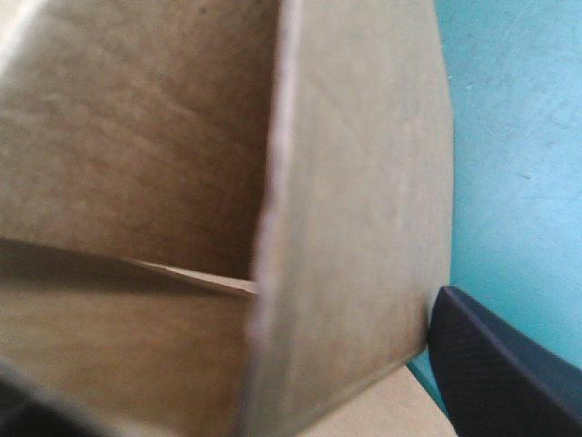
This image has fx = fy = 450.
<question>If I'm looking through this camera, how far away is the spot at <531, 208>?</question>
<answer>around 20 cm</answer>
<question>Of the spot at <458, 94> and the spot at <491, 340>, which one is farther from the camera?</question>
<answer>the spot at <458, 94></answer>
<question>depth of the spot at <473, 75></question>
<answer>around 22 cm</answer>
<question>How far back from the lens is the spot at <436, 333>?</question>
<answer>around 12 cm</answer>
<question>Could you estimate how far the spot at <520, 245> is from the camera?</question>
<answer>around 20 cm</answer>
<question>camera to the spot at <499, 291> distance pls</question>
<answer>around 20 cm</answer>
